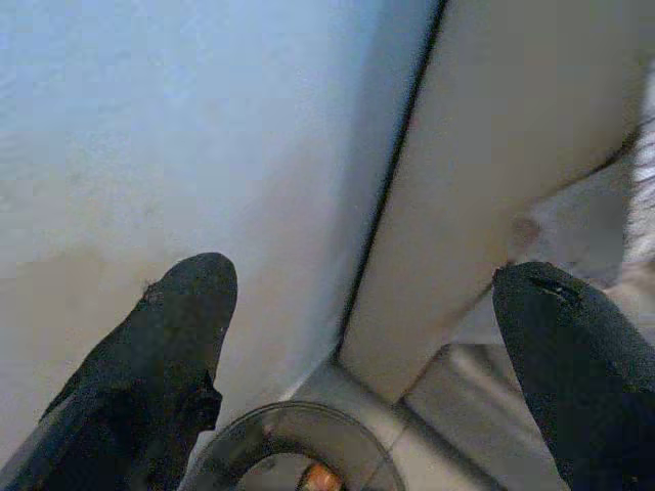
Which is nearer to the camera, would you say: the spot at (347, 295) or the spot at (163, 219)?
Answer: spot at (163, 219)
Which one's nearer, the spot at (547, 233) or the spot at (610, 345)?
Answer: spot at (610, 345)
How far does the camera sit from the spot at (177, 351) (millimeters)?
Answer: 69
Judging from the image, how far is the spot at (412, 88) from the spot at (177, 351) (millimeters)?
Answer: 340
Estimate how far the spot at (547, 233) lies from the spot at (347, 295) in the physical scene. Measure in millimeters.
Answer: 382
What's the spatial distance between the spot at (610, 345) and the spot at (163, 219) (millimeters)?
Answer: 194
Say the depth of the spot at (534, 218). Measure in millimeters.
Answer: 310
